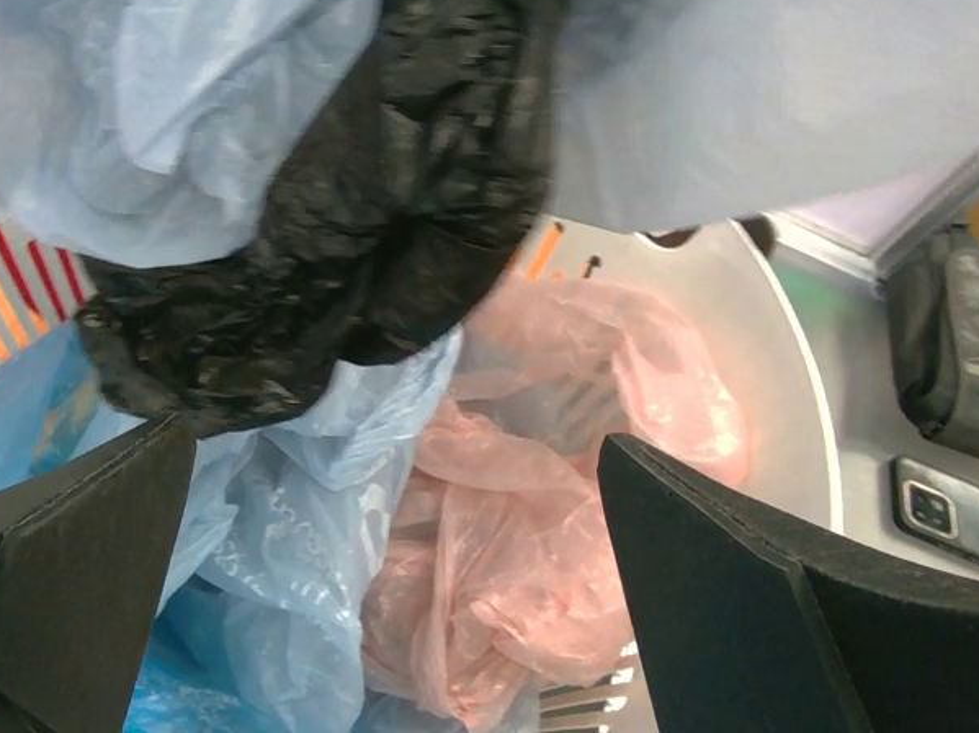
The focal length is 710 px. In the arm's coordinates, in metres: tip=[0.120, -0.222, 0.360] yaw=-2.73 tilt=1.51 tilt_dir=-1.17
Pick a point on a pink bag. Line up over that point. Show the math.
Pink bag: at (543, 490)
Spot straight below the gripper: (340, 596)
Gap right in the image ~ 0.087 m
Gap up in the image ~ 0.058 m
Image right, in the arm's axes = (cos(yaw), sin(yaw)) = (cos(-2.73), sin(-2.73)) = (-0.916, -0.400)
Image up, in the arm's axes = (-sin(yaw), cos(yaw)) = (0.400, -0.916)
Move = gap right * image right + gap up * image up = 0.087 * (-0.916, -0.400) + 0.058 * (0.400, -0.916) = (-0.056, -0.088) m
Target = tip + move = (0.120, -0.222) + (-0.056, -0.088) = (0.064, -0.310) m
Distance to move = sqrt((-0.056)**2 + (-0.088)**2) = 0.104 m
Lined up already (within 0.02 m)? 0.104 >= 0.02, so no
